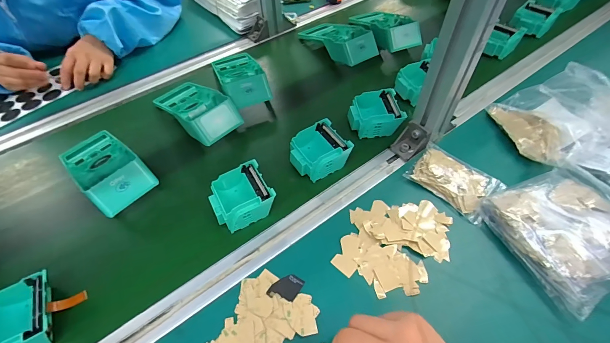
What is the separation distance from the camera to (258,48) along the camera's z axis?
2.277 ft

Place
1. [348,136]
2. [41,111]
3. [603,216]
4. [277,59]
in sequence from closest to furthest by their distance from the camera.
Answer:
[603,216], [348,136], [41,111], [277,59]

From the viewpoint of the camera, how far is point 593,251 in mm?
329

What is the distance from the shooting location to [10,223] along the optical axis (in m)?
0.414

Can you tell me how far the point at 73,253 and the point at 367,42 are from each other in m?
0.593

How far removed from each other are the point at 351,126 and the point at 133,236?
36.7 centimetres

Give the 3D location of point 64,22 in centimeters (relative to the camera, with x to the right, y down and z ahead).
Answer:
(-52.4, -32.5, 65.0)

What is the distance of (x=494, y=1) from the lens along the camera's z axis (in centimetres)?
30.5

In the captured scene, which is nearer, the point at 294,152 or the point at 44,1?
the point at 294,152

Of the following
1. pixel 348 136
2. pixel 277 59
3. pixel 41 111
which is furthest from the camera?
pixel 277 59

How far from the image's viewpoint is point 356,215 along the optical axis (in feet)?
1.321

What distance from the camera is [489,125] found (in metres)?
0.486

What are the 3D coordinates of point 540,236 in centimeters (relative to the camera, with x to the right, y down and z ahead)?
(27.5, 7.6, 34.8)

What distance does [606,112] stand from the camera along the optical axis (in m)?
0.415

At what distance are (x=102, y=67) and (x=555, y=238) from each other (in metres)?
0.789

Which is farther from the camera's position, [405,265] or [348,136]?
[348,136]

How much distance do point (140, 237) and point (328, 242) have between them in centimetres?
25.8

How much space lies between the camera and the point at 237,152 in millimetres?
506

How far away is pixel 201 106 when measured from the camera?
1.716 feet

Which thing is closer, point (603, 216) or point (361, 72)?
point (603, 216)

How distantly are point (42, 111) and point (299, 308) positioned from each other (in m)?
0.611

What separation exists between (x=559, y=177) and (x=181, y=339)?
20.40 inches

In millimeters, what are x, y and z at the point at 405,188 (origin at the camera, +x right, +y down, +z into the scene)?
(143, 25, 424)
